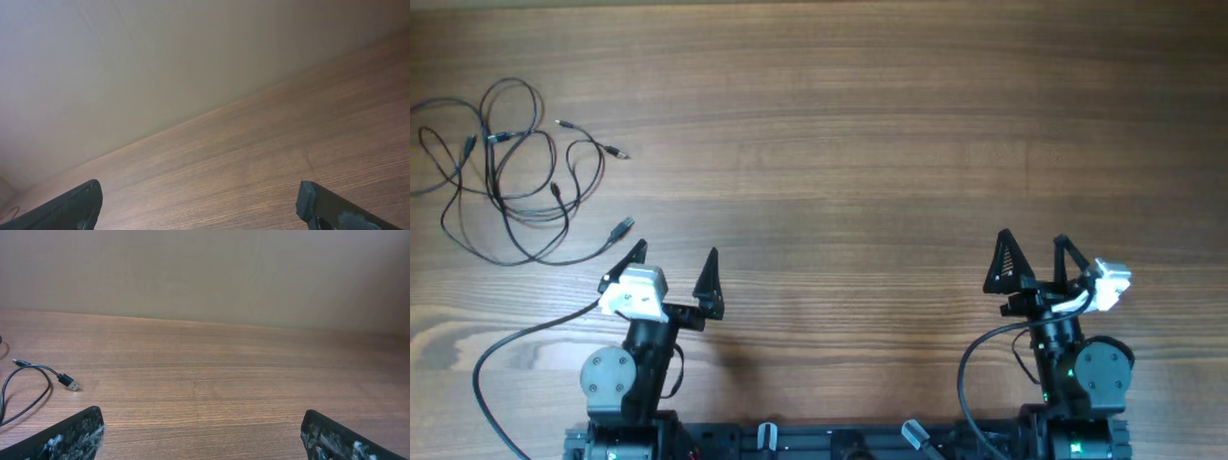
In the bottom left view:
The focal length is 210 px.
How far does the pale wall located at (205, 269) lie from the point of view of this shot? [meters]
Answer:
0.570 meters.
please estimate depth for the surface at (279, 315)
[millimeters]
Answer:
687 millimeters.
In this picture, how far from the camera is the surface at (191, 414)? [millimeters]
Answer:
321 millimeters.
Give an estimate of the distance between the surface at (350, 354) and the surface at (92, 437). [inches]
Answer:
27.4 inches.
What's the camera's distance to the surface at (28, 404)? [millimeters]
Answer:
292 millimeters.
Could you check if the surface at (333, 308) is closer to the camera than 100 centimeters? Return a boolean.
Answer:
True
